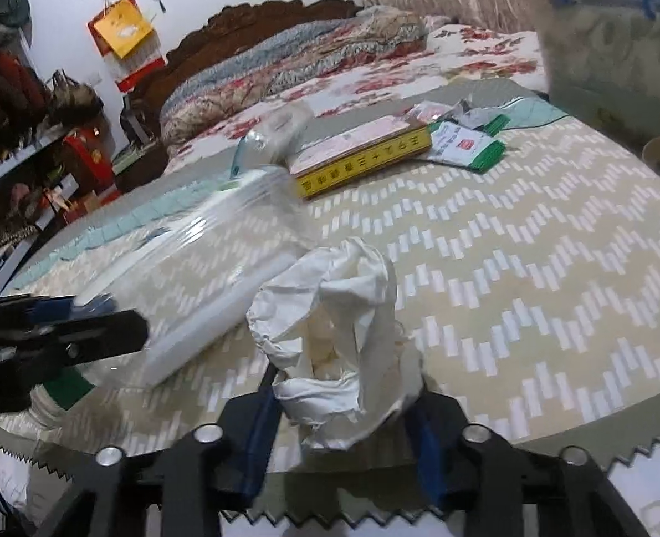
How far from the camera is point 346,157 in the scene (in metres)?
0.256

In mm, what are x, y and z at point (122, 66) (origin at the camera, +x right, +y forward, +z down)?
(-1426, 1719, -1402)

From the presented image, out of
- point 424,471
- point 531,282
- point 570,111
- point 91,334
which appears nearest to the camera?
point 424,471

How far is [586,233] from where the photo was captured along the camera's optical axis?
151 mm

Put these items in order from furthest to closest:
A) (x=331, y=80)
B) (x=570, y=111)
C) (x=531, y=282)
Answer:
(x=331, y=80) → (x=570, y=111) → (x=531, y=282)

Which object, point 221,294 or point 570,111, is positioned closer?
point 221,294

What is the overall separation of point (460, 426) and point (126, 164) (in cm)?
219.8

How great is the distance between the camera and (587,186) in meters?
0.180

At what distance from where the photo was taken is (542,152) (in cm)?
22.9

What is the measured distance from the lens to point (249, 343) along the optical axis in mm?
170

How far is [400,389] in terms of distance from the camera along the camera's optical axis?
0.300ft

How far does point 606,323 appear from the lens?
0.365 ft

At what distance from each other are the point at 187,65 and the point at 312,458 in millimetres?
2458

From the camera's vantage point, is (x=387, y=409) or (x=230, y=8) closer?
(x=387, y=409)

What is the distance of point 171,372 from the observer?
158 mm

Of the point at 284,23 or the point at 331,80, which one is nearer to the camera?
the point at 331,80

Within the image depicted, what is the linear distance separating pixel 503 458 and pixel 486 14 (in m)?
1.754

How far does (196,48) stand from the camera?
1.823 metres

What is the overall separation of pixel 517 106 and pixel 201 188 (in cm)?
38.9

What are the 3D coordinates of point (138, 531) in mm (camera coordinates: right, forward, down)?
(-44, 50, 58)

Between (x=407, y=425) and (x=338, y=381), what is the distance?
27mm

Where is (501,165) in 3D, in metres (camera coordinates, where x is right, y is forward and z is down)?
(0.129, 0.229, -0.080)

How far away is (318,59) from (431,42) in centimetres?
50.8
